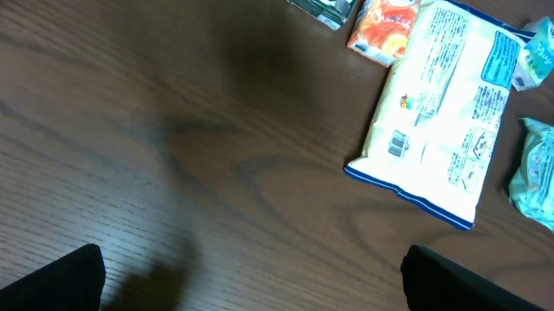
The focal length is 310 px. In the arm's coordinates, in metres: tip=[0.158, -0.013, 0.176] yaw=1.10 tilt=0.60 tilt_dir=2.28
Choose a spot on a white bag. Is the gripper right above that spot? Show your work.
White bag: at (430, 143)
Going straight down, the gripper lands at: (196, 210)
Gap right in the picture ≈ 0.216 m
Gap up in the picture ≈ 0.064 m
Picture right, in the arm's axes = (cos(yaw), sin(yaw)) = (cos(1.10), sin(1.10)) = (0.454, 0.891)
Picture up, in the arm's axes = (-sin(yaw), cos(yaw)) = (-0.891, 0.454)
Move = gap right * picture right + gap up * picture up = 0.216 * (0.454, 0.891) + 0.064 * (-0.891, 0.454) = (0.041, 0.222) m
New position = tip + move = (0.158, -0.013) + (0.041, 0.222) = (0.199, 0.209) m
Length of the move = sqrt(0.041^2 + 0.222^2) = 0.226 m
Lined up (within 0.02 m)? 0.226 >= 0.02, so no
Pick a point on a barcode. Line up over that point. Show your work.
Barcode: at (397, 144)
Going straight down, the gripper lands at: (196, 210)
Gap right in the picture ≈ 0.186 m
Gap up in the picture ≈ 0.063 m
Picture right, in the arm's axes = (cos(yaw), sin(yaw)) = (cos(1.10), sin(1.10)) = (0.454, 0.891)
Picture up, in the arm's axes = (-sin(yaw), cos(yaw)) = (-0.891, 0.454)
Move = gap right * picture right + gap up * picture up = 0.186 * (0.454, 0.891) + 0.063 * (-0.891, 0.454) = (0.028, 0.194) m
New position = tip + move = (0.158, -0.013) + (0.028, 0.194) = (0.186, 0.181) m
Length of the move = sqrt(0.028^2 + 0.194^2) = 0.196 m
Already lined up (within 0.02 m)? 0.196 >= 0.02, so no
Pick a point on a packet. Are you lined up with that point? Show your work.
Packet: at (387, 15)
Going straight down, the gripper lands at: (196, 210)
Gap right in the picture ≈ 0.175 m
Gap up in the picture ≈ 0.189 m
Picture right, in the arm's axes = (cos(yaw), sin(yaw)) = (cos(1.10), sin(1.10)) = (0.454, 0.891)
Picture up, in the arm's axes = (-sin(yaw), cos(yaw)) = (-0.891, 0.454)
Move = gap right * picture right + gap up * picture up = 0.175 * (0.454, 0.891) + 0.189 * (-0.891, 0.454) = (-0.089, 0.242) m
New position = tip + move = (0.158, -0.013) + (-0.089, 0.242) = (0.069, 0.229) m
Length of the move = sqrt((-0.089)^2 + 0.242^2) = 0.258 m
Lined up (within 0.02 m)? 0.258 >= 0.02, so no
